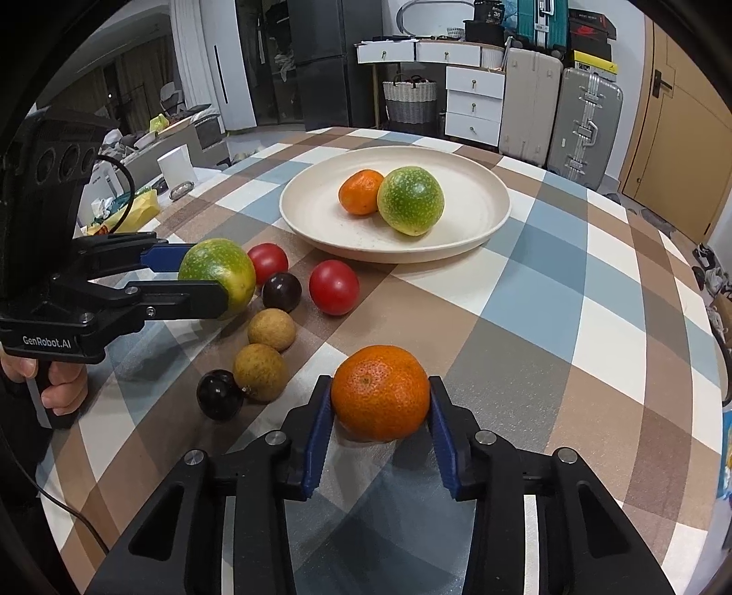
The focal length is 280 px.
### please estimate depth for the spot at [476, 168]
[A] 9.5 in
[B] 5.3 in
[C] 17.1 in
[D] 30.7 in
A

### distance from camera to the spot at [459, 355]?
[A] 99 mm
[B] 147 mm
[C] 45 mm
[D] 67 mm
B

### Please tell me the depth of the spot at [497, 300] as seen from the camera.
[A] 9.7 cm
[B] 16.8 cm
B

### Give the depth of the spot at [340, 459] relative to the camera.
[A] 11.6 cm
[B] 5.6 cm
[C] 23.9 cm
A

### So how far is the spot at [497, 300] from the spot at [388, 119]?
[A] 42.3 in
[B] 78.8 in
B

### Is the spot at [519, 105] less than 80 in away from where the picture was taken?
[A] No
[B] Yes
B

